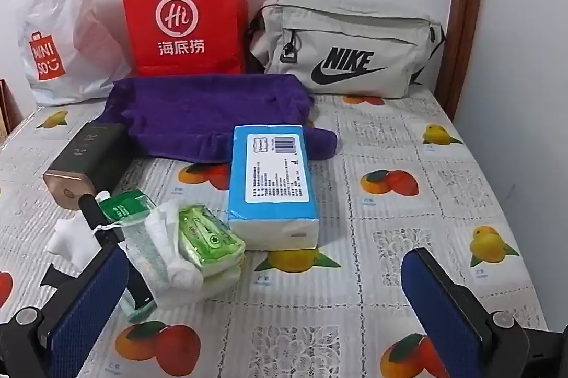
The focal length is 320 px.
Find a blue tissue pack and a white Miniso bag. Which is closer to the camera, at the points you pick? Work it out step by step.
Blue tissue pack: at (271, 210), depth ≈ 30.8 cm
White Miniso bag: at (71, 56), depth ≈ 51.3 cm
Comparison: 30.8 < 51.3
Closer to the camera: blue tissue pack
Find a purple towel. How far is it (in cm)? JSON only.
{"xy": [187, 118], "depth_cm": 53.8}
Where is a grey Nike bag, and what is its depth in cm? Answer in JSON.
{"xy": [338, 45], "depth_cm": 55.2}
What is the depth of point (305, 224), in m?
0.308
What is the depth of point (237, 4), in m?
0.546
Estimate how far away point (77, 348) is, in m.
0.063
